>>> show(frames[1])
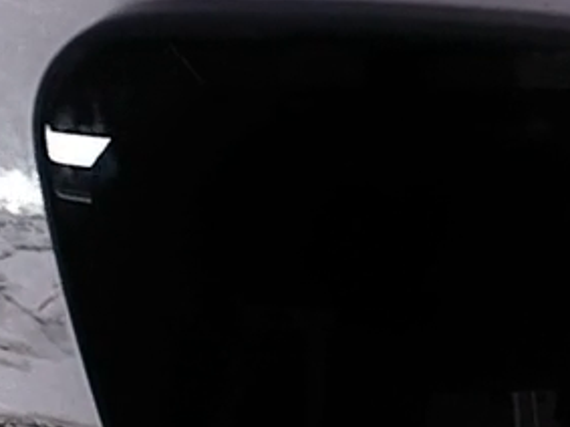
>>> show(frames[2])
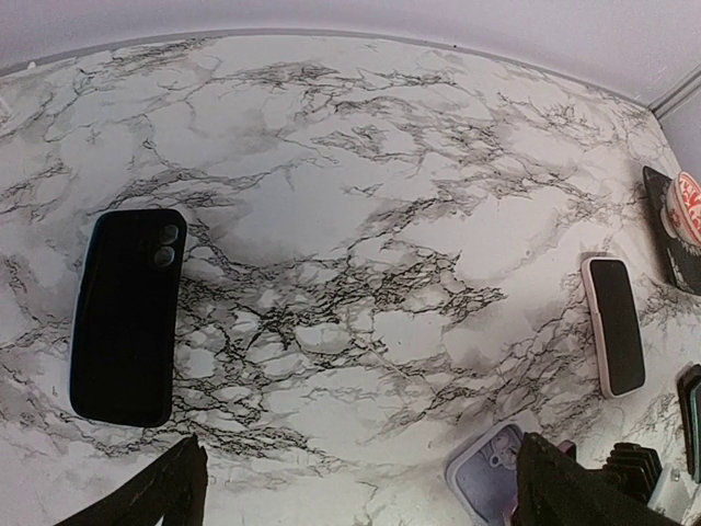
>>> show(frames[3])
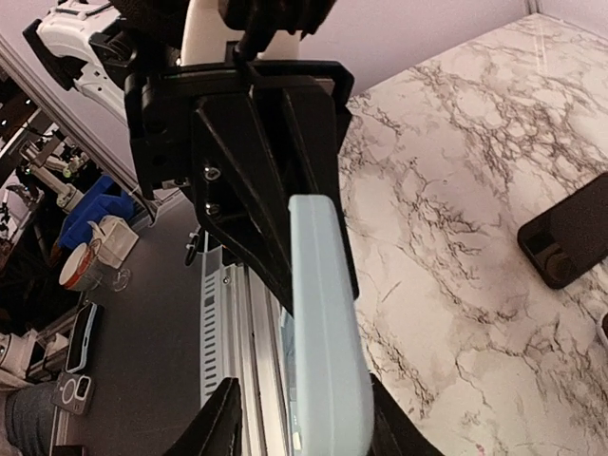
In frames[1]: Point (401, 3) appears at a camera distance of 0.06 meters.
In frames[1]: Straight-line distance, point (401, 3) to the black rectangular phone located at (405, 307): 0.03 meters.
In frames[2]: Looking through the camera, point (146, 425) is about 0.20 meters away.
